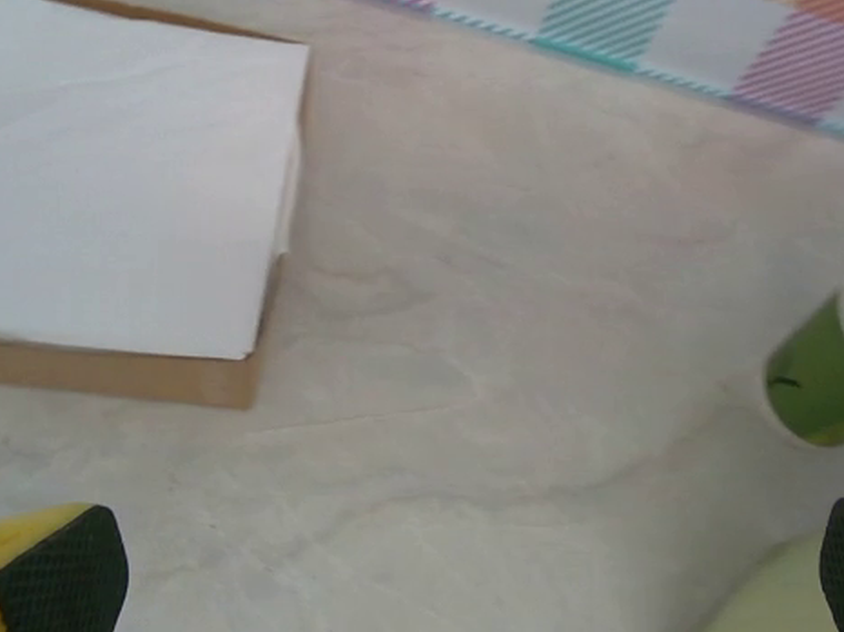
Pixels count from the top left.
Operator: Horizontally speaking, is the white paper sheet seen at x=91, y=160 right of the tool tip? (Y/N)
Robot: N
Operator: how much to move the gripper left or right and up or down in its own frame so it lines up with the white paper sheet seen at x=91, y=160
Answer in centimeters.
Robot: left by 17.9 centimeters and down by 2.8 centimeters
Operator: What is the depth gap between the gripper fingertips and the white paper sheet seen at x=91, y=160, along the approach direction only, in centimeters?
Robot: 25.9 centimeters
